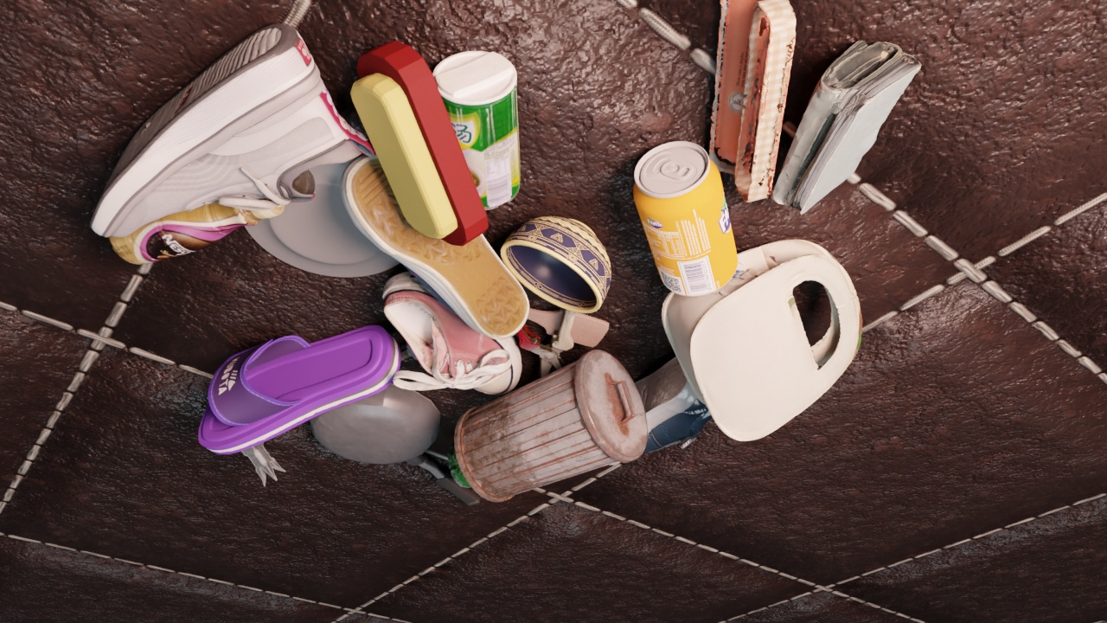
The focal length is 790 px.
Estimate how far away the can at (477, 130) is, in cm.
66.9
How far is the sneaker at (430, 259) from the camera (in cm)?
77.6
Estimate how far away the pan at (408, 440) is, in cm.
114.0
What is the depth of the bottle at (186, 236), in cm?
74.9
